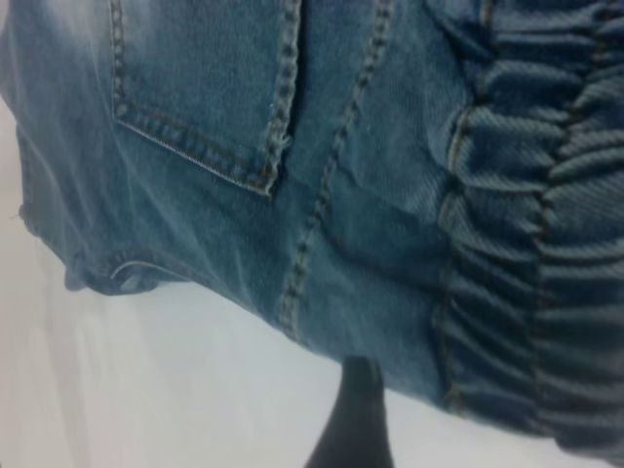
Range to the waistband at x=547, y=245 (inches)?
4.5 inches
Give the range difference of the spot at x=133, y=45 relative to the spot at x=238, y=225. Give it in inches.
1.7 inches
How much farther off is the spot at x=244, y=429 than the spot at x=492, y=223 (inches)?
6.9 inches
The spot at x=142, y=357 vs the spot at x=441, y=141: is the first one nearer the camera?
No
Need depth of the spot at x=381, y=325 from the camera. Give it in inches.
6.0 inches
